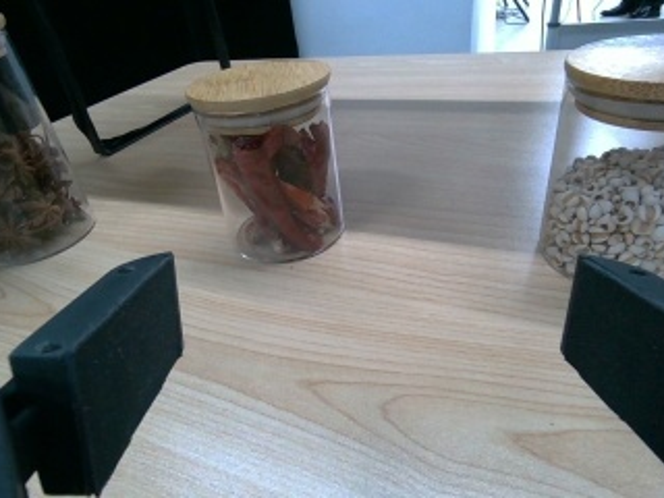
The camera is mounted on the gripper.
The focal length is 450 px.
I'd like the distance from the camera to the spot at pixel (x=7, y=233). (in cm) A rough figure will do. 27
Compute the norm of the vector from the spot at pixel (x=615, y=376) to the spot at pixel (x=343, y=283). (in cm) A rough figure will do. 16
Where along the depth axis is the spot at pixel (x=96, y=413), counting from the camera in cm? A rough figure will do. 6
